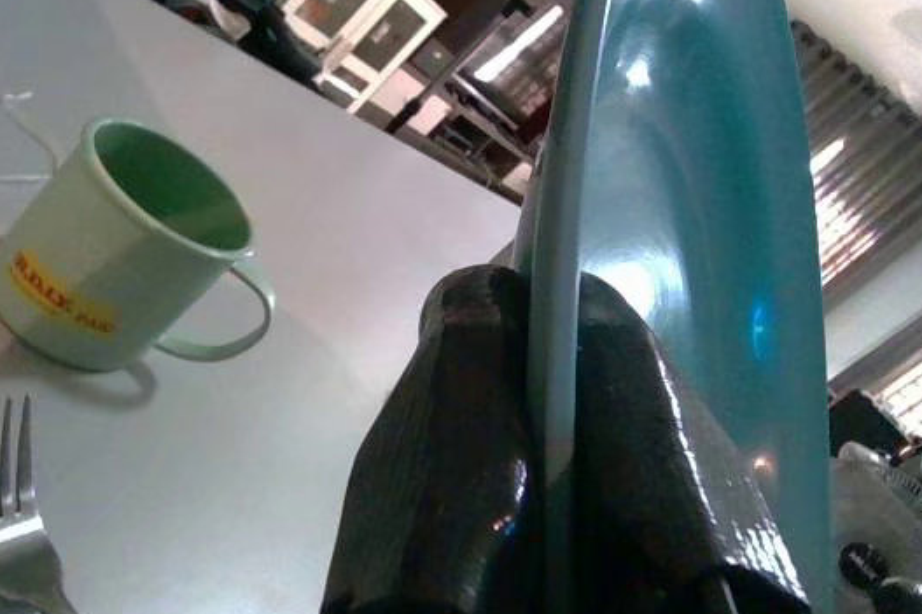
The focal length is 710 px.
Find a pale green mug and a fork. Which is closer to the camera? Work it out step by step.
Pale green mug: pixel (119, 254), depth ≈ 27.1 cm
Fork: pixel (13, 525), depth ≈ 22.2 cm
Compare the depths: 22.2 < 27.1
Closer: fork
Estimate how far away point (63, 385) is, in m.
0.282
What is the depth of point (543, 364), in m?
0.065
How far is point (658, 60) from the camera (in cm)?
17.3
